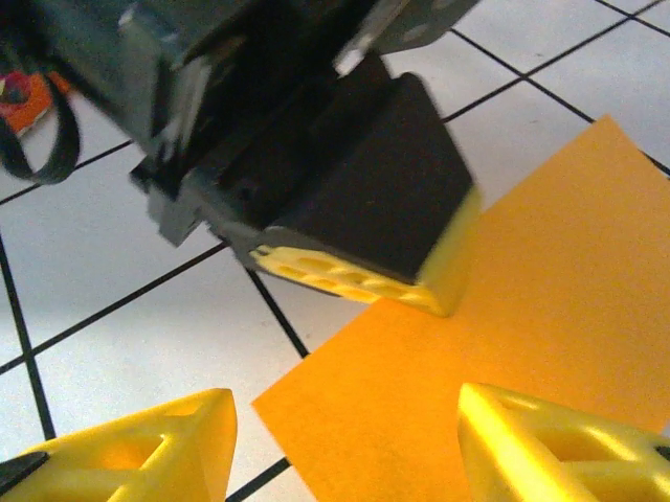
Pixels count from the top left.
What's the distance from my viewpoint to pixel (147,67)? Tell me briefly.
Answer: 6.5 cm, roughly.
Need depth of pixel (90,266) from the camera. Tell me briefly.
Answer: Roughly 20.2 cm from the viewpoint.
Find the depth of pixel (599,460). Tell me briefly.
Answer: Maybe 6.5 cm.
